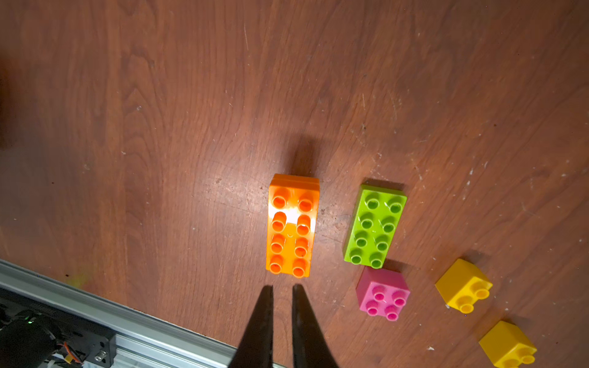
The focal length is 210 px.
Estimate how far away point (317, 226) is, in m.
0.18
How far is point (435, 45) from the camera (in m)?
0.12
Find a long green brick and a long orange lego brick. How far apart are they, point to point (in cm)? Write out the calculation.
Long green brick: pixel (381, 203), depth ≈ 15.3 cm
Long orange lego brick: pixel (293, 198), depth ≈ 12.9 cm
Gap across the image ≈ 6.7 cm
Depth gap = 15.3 - 12.9 = 2.4 cm
Total distance = √(gap across the image² + depth gap²) = √(6.7² + 2.4²) = 7.1 cm
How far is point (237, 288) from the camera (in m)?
0.22
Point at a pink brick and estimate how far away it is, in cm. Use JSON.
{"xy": [381, 289], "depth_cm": 16.7}
